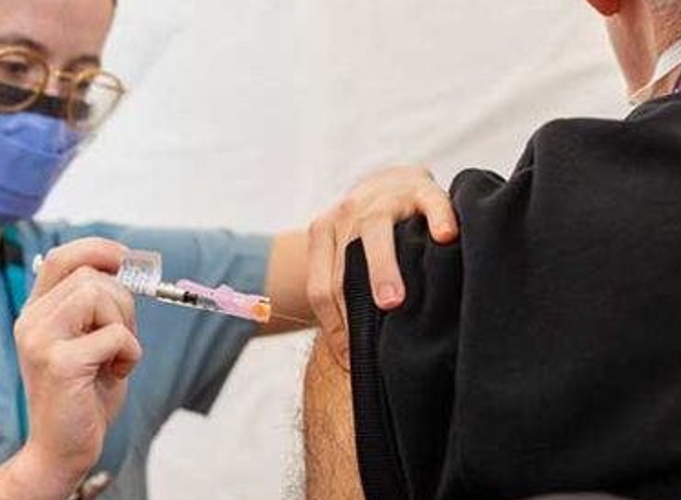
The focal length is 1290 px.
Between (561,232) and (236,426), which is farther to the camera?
(236,426)

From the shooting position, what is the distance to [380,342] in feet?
2.90

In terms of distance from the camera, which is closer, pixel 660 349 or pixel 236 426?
pixel 660 349

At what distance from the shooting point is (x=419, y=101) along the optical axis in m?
2.13

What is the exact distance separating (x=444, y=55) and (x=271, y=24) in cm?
36

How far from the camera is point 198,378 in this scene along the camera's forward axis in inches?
66.7

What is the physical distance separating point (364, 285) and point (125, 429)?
0.78 meters

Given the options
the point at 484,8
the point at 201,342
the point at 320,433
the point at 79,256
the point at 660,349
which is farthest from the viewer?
the point at 484,8

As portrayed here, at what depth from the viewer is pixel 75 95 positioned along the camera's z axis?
5.03 ft

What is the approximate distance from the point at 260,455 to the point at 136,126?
2.04 feet

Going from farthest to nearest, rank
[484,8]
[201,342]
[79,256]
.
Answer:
1. [484,8]
2. [201,342]
3. [79,256]

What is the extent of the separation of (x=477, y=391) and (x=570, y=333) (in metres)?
0.07

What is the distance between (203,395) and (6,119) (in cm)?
47

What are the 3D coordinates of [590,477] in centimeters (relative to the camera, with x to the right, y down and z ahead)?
(15, 14, 78)

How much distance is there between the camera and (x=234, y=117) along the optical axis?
2.30 m

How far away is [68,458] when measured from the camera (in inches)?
45.1

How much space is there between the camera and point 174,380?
1.67m

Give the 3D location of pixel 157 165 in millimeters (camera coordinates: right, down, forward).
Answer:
(-327, -152, 2305)

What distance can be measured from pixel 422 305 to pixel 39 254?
35.5 inches

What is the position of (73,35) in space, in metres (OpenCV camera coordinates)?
(-0.32, -0.25, 1.51)

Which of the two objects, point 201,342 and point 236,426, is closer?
point 201,342

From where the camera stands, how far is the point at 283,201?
2315 millimetres

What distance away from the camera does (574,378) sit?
78cm
